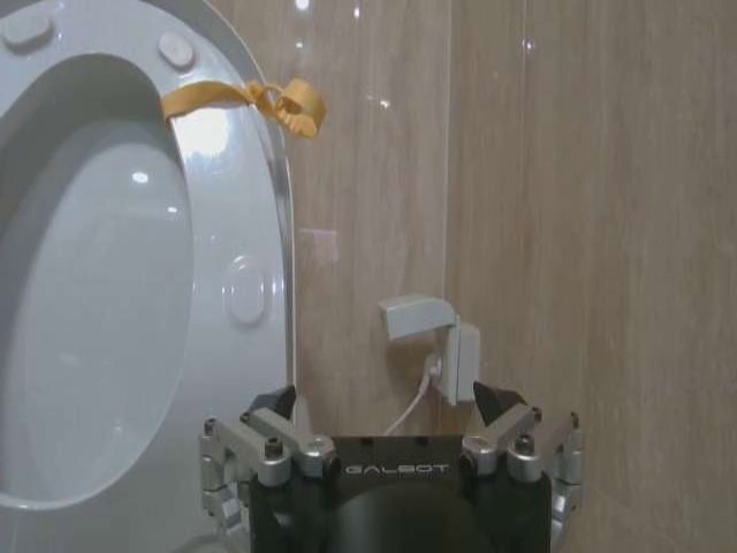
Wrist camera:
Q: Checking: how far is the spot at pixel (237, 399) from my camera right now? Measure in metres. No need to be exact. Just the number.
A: 0.31
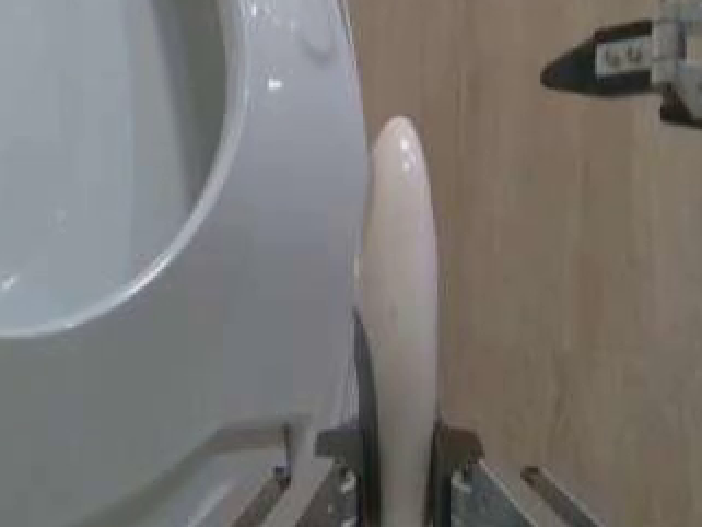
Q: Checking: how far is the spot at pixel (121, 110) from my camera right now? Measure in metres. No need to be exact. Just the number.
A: 0.37
